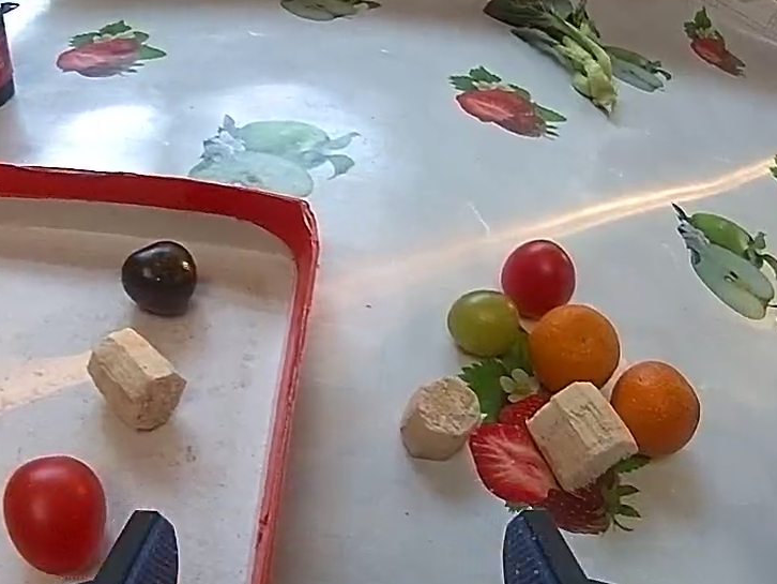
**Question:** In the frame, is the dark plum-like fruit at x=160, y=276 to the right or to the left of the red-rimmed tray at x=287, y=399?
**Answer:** Left.

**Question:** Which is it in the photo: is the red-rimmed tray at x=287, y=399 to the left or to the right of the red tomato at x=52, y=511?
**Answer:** Right.

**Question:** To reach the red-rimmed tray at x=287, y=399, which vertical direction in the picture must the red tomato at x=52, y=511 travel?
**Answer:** Up.

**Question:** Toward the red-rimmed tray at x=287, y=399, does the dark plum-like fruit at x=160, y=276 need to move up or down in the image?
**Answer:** Down.

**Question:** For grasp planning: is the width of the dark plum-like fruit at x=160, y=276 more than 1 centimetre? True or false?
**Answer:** True.

